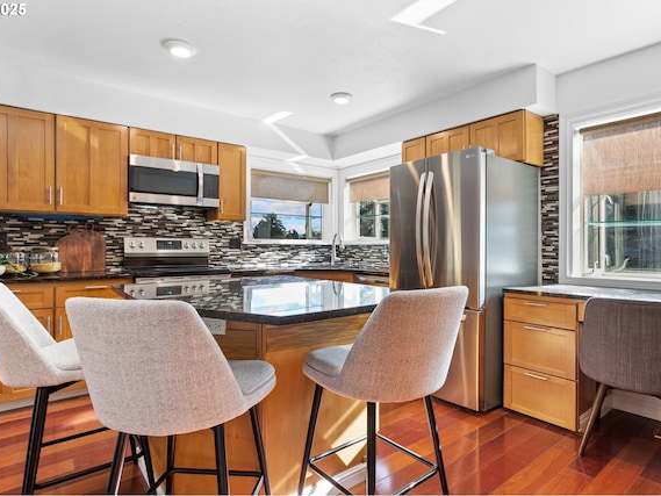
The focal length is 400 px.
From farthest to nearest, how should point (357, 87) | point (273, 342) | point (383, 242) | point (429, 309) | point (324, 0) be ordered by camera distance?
point (383, 242), point (357, 87), point (324, 0), point (273, 342), point (429, 309)

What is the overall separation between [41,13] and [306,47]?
1547 mm

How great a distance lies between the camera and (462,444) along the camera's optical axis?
88.0 inches

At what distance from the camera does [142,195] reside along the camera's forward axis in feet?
11.7

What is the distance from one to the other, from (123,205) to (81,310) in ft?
9.18

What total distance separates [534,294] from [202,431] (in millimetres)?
2108

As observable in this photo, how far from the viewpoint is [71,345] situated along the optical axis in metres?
1.81

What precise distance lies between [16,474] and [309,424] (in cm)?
158

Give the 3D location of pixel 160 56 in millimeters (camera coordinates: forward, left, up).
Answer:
(2879, 1198, 1358)

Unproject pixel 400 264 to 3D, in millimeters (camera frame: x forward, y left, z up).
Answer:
(3239, -571, -133)

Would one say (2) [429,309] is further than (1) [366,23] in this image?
No

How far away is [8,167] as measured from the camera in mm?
3042

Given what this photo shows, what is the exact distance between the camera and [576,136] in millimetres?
2968

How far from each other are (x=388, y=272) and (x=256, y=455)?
7.90ft

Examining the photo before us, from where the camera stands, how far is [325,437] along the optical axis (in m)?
1.75

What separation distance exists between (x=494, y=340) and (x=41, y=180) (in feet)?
11.8

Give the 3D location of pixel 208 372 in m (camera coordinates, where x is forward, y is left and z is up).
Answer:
(1.07, 0.32, -0.33)

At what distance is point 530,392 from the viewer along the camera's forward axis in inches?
102

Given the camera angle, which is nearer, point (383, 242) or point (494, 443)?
point (494, 443)

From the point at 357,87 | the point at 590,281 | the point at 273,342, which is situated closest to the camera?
the point at 273,342

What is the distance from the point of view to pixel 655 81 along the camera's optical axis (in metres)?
2.55

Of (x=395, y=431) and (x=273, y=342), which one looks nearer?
(x=273, y=342)

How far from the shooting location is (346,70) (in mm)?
3050
